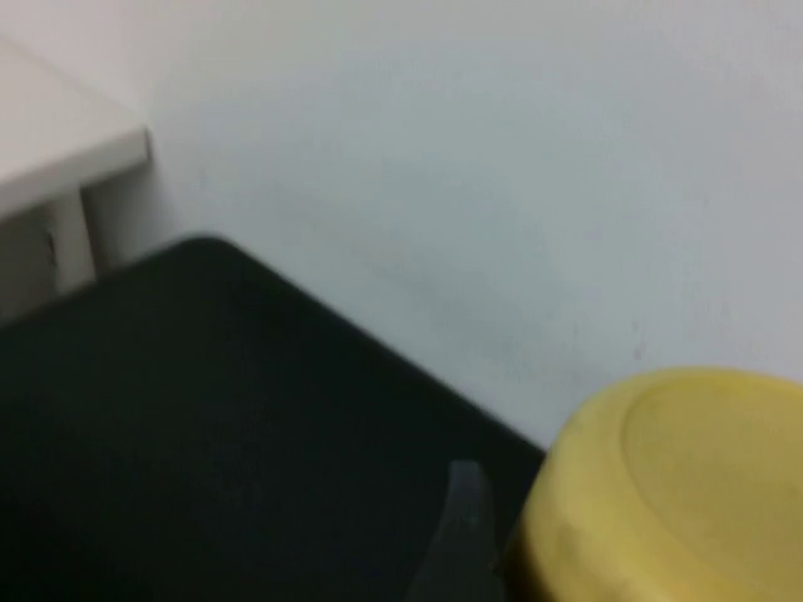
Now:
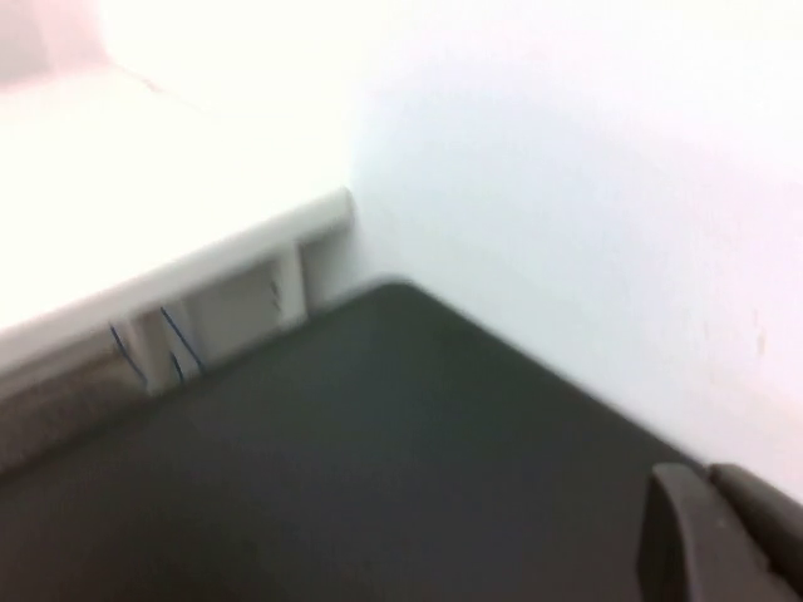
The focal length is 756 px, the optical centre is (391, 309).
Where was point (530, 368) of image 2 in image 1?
[376, 358]
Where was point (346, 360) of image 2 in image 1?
[141, 353]
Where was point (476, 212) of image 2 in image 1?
[310, 170]
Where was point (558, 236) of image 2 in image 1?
[417, 214]
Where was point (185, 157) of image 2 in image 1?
out of view
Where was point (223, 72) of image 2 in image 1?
out of view
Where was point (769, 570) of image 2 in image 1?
on the gripper
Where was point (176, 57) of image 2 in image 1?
out of view
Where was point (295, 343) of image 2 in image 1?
[69, 328]
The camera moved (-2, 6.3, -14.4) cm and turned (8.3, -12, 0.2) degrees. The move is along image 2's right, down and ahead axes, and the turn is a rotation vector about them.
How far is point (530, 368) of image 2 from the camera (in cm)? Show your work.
Same point in image 1: (376, 358)
Lens distortion: small
Corrected for the turn = (376, 358) rotated by (-8.3, 12, -0.2) degrees = (538, 472)
Disparity in y = 472 - 368 = 104 px
Pixels from centre = 472 - 309 = 163 px
Depth = (focal length * move down - pixels from centre * move ahead) / disparity = (756 * 6.3 - 163 * (-14.4)) / 104 = (4762.8 - (-2347.2)) / 104 = 7110 / 104 = 68.4 cm
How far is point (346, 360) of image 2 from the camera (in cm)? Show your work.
Same point in image 1: (141, 353)
Lens distortion: small
Corrected for the turn = (141, 353) rotated by (-8.3, 12, -0.2) degrees = (305, 461)
Disparity in y = 461 - 360 = 101 px
Pixels from centre = 461 - 309 = 152 px
Depth = (focal length * move down - pixels from centre * move ahead) / disparity = (756 * 6.3 - 152 * (-14.4)) / 101 = (4762.8 - (-2188.8)) / 101 = 6951.6 / 101 = 68.8 cm
